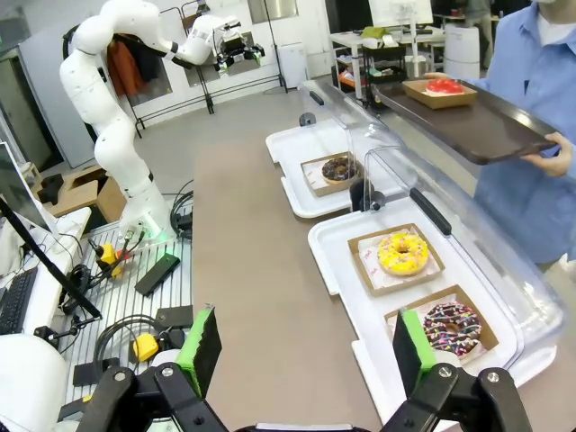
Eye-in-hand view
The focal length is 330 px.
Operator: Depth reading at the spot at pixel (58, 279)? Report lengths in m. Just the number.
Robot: 0.587
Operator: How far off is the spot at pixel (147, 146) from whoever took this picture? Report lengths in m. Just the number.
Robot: 3.546
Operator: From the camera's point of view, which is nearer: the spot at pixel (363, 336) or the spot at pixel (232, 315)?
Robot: spot at pixel (363, 336)
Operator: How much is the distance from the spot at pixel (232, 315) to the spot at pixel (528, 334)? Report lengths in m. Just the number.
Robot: 0.474
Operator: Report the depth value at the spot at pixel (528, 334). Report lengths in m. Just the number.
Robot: 0.261
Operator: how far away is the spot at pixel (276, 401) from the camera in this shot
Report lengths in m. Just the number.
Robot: 0.439
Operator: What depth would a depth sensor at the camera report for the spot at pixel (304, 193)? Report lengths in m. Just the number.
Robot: 0.791
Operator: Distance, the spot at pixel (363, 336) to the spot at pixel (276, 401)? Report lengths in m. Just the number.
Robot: 0.169
